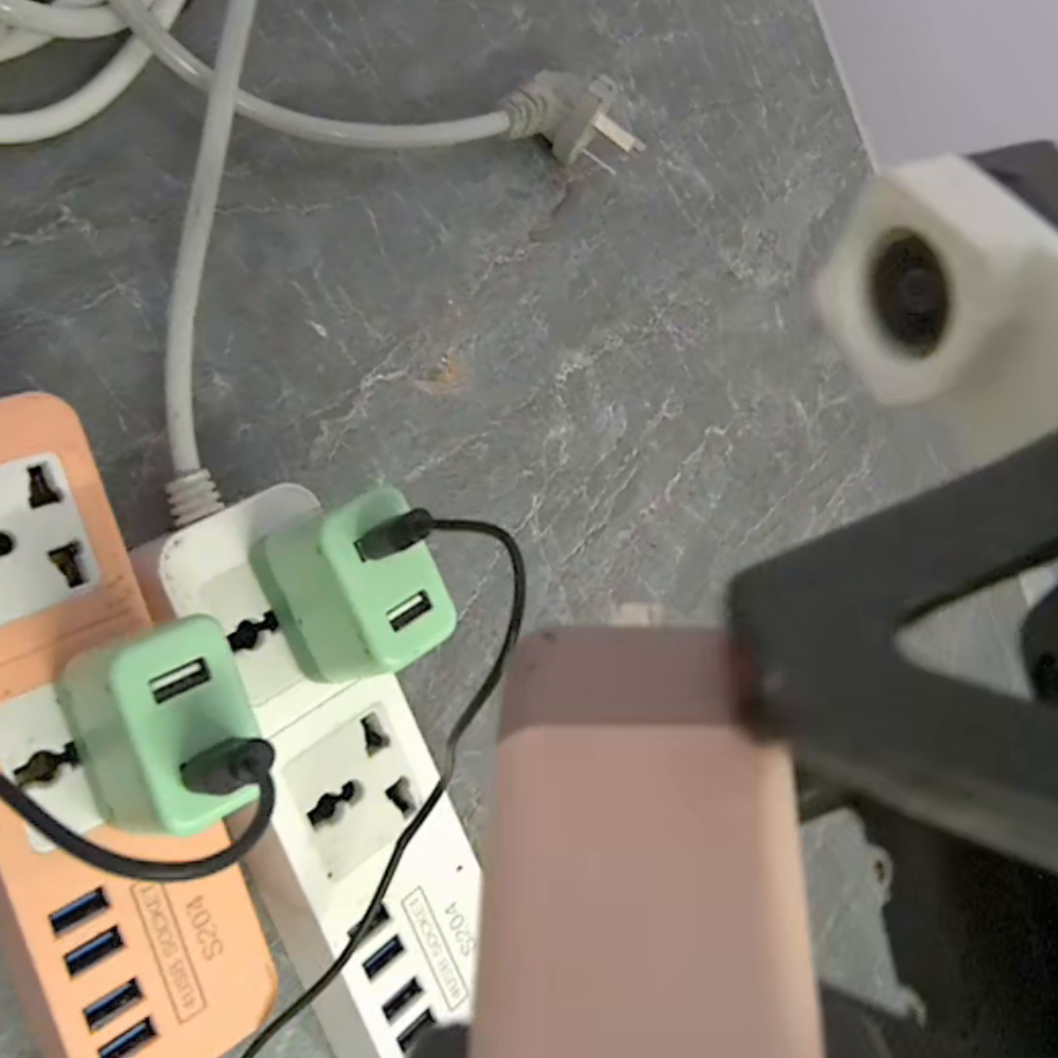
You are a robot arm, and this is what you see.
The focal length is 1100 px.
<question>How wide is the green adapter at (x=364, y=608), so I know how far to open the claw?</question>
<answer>4.4 cm</answer>
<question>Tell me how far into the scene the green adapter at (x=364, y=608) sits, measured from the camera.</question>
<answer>26.6 cm</answer>
